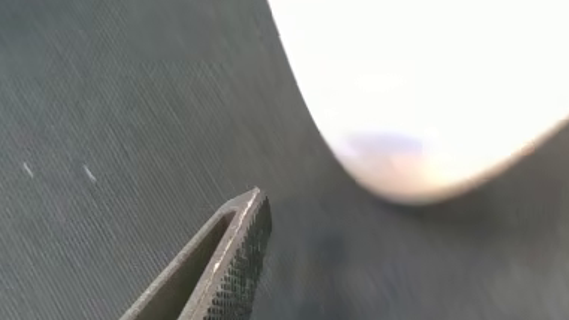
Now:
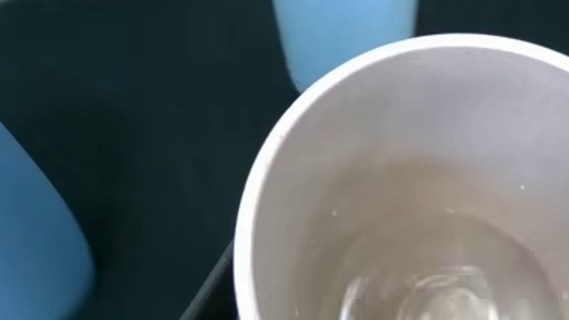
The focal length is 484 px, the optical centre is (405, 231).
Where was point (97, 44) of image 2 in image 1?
out of view
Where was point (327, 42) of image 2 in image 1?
out of view
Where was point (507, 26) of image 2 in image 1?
out of view
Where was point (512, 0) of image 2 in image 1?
out of view
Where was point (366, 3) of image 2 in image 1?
out of view
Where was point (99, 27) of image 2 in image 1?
out of view
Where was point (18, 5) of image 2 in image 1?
out of view
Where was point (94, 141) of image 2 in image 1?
out of view
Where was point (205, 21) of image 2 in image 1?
out of view
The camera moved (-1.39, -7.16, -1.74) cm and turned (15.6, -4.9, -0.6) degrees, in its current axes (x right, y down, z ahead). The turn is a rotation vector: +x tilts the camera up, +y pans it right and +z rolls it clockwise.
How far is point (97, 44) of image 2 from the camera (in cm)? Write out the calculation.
Same point in image 1: out of view, so can't triangulate
Depth: about 28.7 cm
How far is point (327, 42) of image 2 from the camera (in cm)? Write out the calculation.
Same point in image 1: out of view, so can't triangulate
Depth: about 20.8 cm
